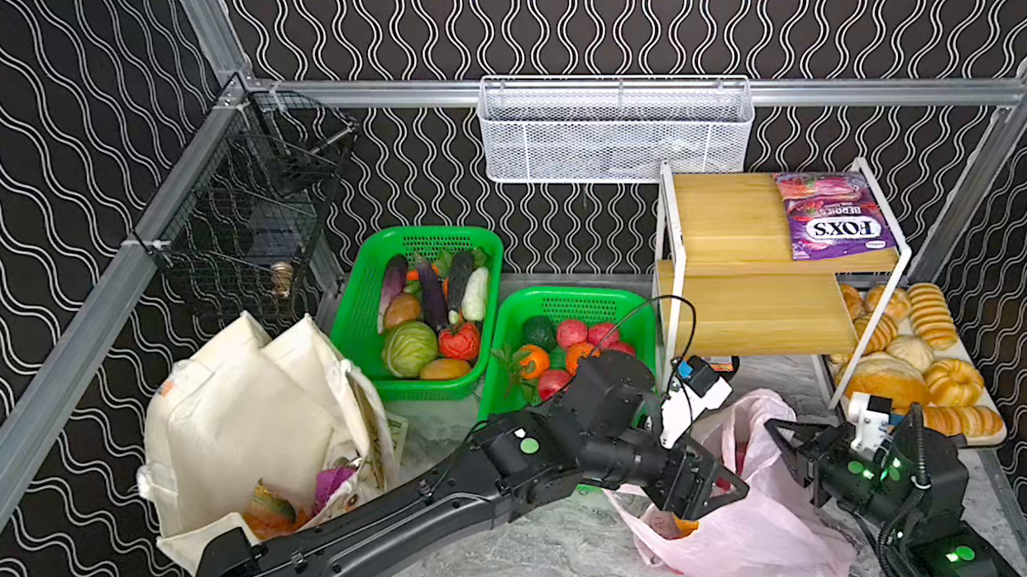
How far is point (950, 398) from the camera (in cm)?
101.1
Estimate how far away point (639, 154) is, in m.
0.978
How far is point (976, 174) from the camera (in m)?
1.044
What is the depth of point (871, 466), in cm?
66.7
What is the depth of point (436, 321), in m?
1.096
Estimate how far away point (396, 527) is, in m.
0.459
